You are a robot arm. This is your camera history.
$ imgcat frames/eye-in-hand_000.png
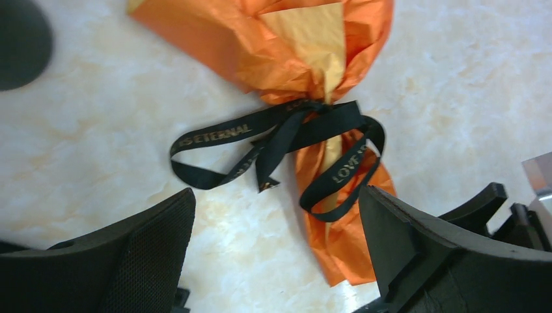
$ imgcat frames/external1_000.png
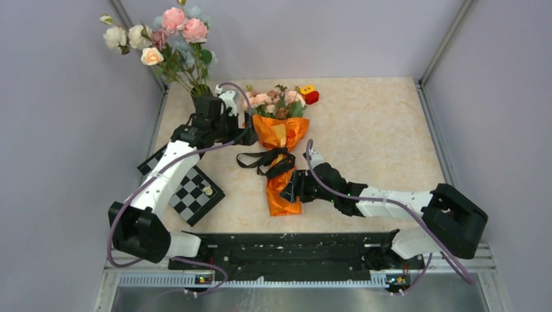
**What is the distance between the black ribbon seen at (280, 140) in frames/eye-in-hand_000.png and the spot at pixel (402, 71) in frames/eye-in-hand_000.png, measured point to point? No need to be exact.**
It comes to 0.22m.

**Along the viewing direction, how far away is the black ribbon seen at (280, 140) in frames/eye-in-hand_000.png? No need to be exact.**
Somewhere near 0.30m.

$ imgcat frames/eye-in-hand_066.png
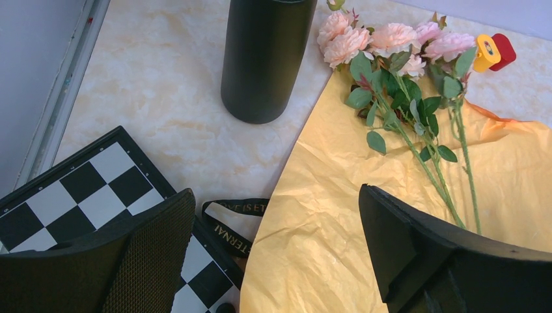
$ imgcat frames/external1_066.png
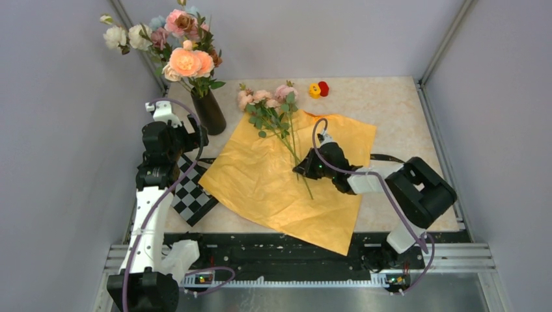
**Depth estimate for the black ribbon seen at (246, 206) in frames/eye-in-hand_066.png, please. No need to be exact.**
I'd say 0.37m.

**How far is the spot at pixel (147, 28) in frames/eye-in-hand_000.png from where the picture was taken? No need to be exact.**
The depth is 0.29m.

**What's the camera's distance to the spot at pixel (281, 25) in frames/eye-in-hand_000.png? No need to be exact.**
About 0.26m.

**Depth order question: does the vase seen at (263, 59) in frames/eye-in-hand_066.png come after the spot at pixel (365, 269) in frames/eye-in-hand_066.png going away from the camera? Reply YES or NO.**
NO.

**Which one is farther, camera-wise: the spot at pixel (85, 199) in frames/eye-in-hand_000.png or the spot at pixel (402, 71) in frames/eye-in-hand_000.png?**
The farther one is the spot at pixel (402, 71) in frames/eye-in-hand_000.png.

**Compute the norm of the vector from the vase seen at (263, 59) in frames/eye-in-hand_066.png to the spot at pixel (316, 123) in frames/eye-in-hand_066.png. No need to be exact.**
Approximately 0.17m.

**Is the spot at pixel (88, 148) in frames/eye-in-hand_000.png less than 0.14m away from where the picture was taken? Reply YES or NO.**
NO.

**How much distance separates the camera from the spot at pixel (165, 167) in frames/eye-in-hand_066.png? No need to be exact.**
0.37m or so.

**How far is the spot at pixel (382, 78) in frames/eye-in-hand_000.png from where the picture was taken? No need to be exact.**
Close to 0.38m.

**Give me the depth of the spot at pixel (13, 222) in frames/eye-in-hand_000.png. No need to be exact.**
Somewhere near 0.27m.

